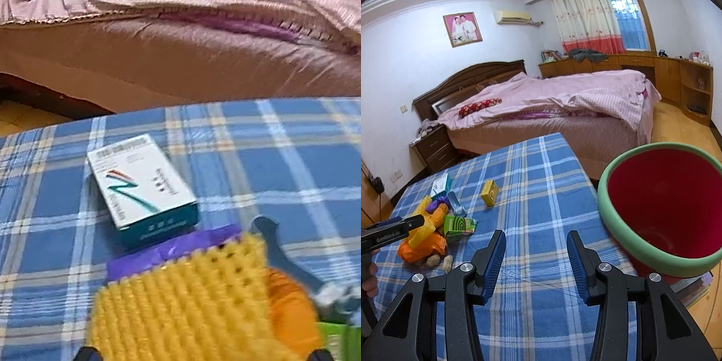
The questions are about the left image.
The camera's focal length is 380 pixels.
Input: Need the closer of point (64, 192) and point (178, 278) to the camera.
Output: Point (178, 278)
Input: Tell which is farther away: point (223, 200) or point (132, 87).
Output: Point (132, 87)
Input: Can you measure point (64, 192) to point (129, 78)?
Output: 908 millimetres
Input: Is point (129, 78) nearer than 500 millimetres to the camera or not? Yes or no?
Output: No
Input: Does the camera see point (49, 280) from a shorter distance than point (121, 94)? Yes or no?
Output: Yes
